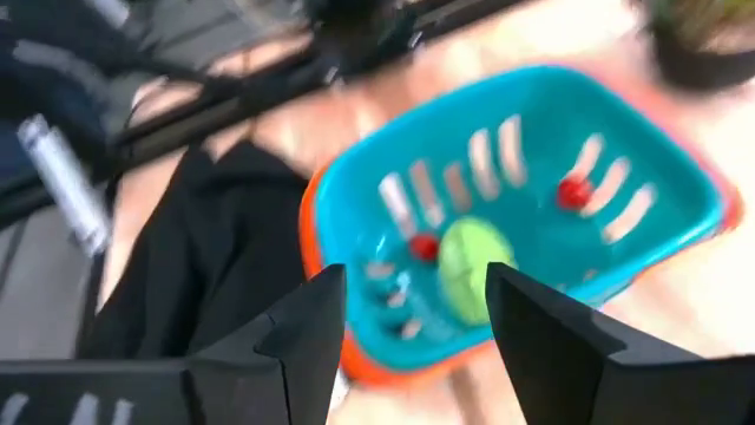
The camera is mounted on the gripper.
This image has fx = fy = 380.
Turning the camera which way, right or left, would succeed in moving the cherry at pixel [575, 188] toward the centre of the frame?
Options: right | left
right
If the image gets a direction arrow showing which way the green ball must move to reach the gripper, does it point right or left?
Options: right | left
left
If a right-to-left scan line sweeps across the photo, does it pass the gripper after or before the green ball?
Options: before | after
after
